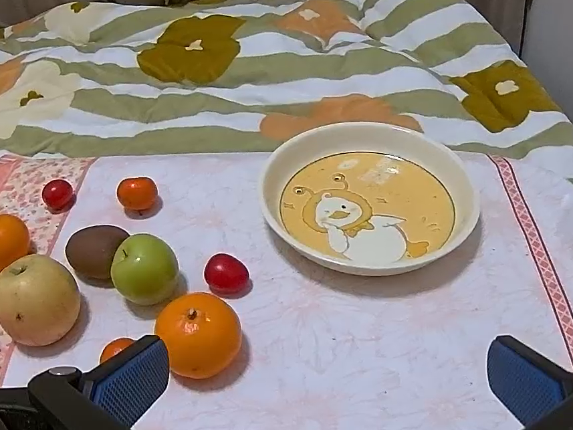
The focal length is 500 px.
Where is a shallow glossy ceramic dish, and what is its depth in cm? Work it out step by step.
Position in the image: (465, 186)
Opposite edges: (261, 199), (478, 199)
Apparent size = 478 - 261 = 217 px
True size: about 19.4 cm
Distance = focal length * true size / apparent size = 500 * 19.4 / 217 = 44.7 cm
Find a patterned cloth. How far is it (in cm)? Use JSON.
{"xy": [351, 386], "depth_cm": 33.7}
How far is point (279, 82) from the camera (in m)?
0.953
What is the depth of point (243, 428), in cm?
31.2
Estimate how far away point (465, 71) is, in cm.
103.9
